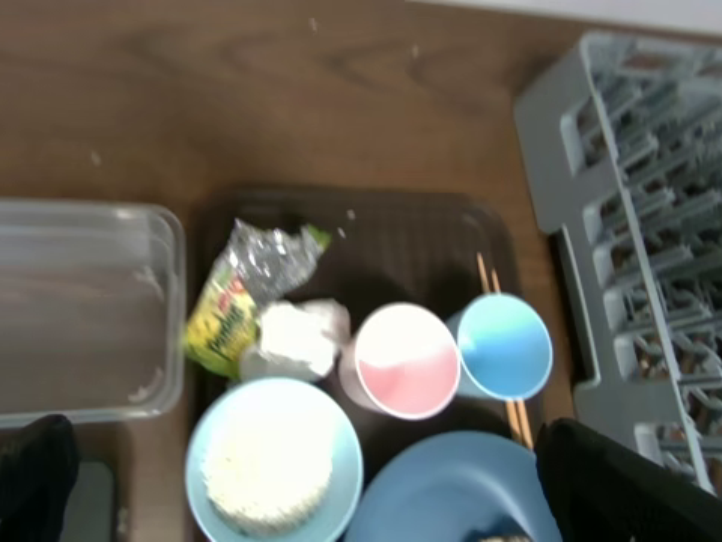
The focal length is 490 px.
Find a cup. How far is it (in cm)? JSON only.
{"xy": [400, 366], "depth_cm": 37.4}
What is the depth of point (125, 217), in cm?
31.2
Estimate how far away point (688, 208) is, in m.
0.459
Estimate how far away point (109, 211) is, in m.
0.311
